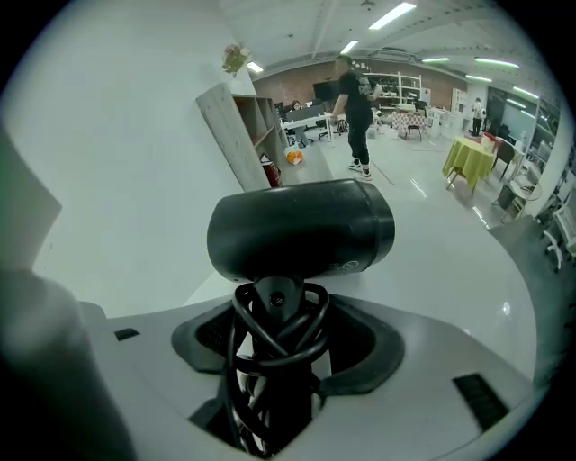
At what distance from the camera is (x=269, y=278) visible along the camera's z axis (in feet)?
0.28

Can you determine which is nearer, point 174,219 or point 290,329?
point 290,329

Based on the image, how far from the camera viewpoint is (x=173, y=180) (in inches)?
11.45

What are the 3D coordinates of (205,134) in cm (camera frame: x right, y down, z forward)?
(-30.2, -34.3, 40.2)

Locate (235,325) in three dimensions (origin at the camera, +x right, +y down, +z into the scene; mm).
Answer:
(-38, 71, 83)

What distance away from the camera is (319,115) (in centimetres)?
258.3

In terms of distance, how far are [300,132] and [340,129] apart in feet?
5.46

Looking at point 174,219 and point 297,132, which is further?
point 297,132

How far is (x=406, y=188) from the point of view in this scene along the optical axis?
1674 mm

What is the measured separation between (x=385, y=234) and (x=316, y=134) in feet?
15.79

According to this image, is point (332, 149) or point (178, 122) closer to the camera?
point (178, 122)

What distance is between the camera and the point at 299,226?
0.243ft

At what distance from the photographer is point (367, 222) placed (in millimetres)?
74

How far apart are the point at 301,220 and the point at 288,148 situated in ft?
4.49

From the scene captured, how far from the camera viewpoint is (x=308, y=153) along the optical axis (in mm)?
1239

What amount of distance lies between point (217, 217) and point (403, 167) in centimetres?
317.2

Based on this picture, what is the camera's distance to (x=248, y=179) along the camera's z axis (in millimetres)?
598

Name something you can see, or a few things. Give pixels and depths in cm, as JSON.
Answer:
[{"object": "black hair dryer", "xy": [302, 229], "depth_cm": 7.4}]
